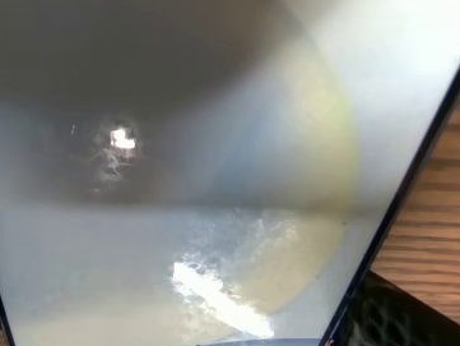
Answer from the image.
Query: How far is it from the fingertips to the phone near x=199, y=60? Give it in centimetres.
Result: 5.7
